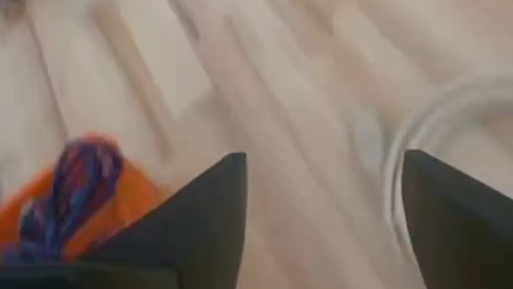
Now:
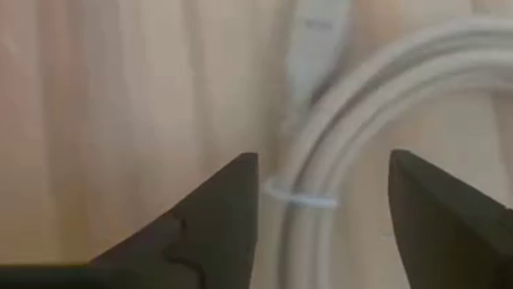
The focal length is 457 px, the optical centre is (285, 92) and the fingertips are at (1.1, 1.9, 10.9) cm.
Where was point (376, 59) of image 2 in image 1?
[399, 134]
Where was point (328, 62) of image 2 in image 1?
[379, 150]
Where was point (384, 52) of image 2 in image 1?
[401, 129]
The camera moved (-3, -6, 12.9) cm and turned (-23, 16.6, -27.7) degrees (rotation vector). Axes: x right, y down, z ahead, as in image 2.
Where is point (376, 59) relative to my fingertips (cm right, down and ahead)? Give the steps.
Same point in image 1: (399, 134)
Lens distortion: small
Corrected for the turn = (399, 134) rotated by (23, -16.6, 27.7) degrees = (281, -29)
Shift in x = 281 - 376 = -95 px
Pixels from centre = 281 - 285 = -4 px
Depth = (focal length * move right - pixels from centre * move ahead) / shift = (457 * (-3) - (-4) * 12.9) / (-95) = (-1371 - (-51.6)) / (-95) = -1319.4 / (-95) = 13.9 cm
Right of the camera = (x - centre x) * depth / focal length = (376 - 285) * 13.9 / 457 = 2.8 cm
Down from the camera = (y - centre y) * depth / focal length = (59 - 92) * 13.9 / 457 = -1.0 cm
Offset = (right, down, depth) - fingertips = (2.8, -1.0, 13.9) - (1.1, 1.9, 10.9) = (1.7, -2.9, 3.0) cm
Between the fingers? no
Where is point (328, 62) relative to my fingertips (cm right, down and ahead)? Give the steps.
Same point in image 1: (379, 150)
Lens distortion: small
Corrected for the turn = (379, 150) rotated by (23, -16.6, 27.7) degrees = (256, -25)
Shift in y = -25 - 62 = -87 px
Pixels from centre = -25 - 92 = -117 px
Depth = (focal length * move down - pixels from centre * move ahead) / shift = (457 * (-6) - (-117) * 12.9) / (-87) = (-2742 - (-1509.3)) / (-87) = -1232.7 / (-87) = 14.2 cm
Right of the camera = (x - centre x) * depth / focal length = (328 - 285) * 14.2 / 457 = 1.3 cm
Down from the camera = (y - centre y) * depth / focal length = (62 - 92) * 14.2 / 457 = -0.9 cm
Offset = (right, down, depth) - fingertips = (1.3, -0.9, 14.2) - (1.1, 1.9, 10.9) = (0.2, -2.8, 3.3) cm
Between the fingers? no
